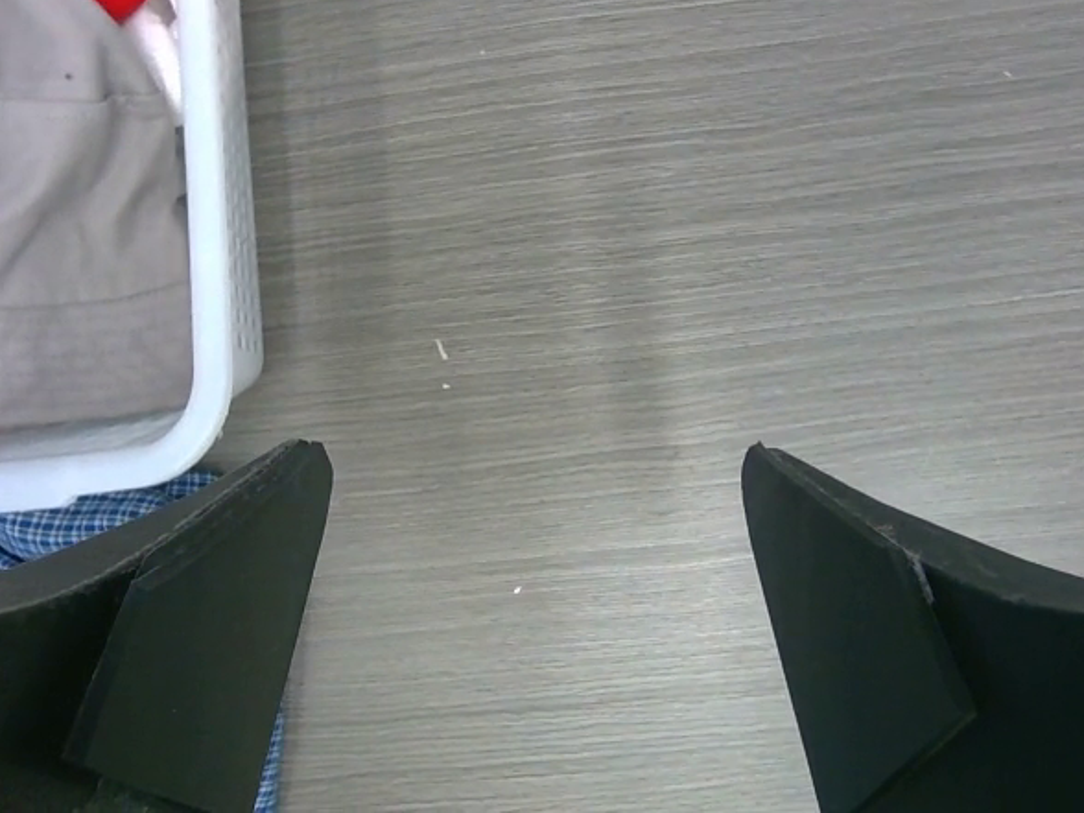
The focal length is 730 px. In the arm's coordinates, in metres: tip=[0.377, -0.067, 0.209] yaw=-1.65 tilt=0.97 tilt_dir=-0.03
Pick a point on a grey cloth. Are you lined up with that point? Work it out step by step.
Grey cloth: pixel (76, 323)
Spot straight below the gripper: (570, 451)
Error right in the image ≈ -0.197 m
Error up in the image ≈ 0.053 m
Image right, in the arm's axes = (cos(yaw), sin(yaw)) = (cos(-1.65), sin(-1.65)) = (-0.079, -0.997)
Image up, in the arm's axes = (-sin(yaw), cos(yaw)) = (0.997, -0.079)
Move = error right * image right + error up * image up = -0.197 * (-0.079, -0.997) + 0.053 * (0.997, -0.079) = (0.068, 0.192) m
New position = tip + move = (0.377, -0.067) + (0.068, 0.192) = (0.445, 0.125) m
Distance to move = sqrt(0.068^2 + 0.192^2) = 0.204 m
Lined up (within 0.02 m)? 0.204 >= 0.02, so no
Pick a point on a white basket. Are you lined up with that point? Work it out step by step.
White basket: pixel (10, 471)
Spot straight below the gripper: (570, 451)
Error right in the image ≈ -0.192 m
Error up in the image ≈ -0.004 m
Image right, in the arm's axes = (cos(yaw), sin(yaw)) = (cos(-1.65), sin(-1.65)) = (-0.079, -0.997)
Image up, in the arm's axes = (-sin(yaw), cos(yaw)) = (0.997, -0.079)
Move = error right * image right + error up * image up = -0.192 * (-0.079, -0.997) + (-0.004) * (0.997, -0.079) = (0.011, 0.192) m
New position = tip + move = (0.377, -0.067) + (0.011, 0.192) = (0.388, 0.125) m
Distance to move = sqrt(0.011^2 + 0.192^2) = 0.192 m
Lined up (within 0.02 m)? 0.192 >= 0.02, so no
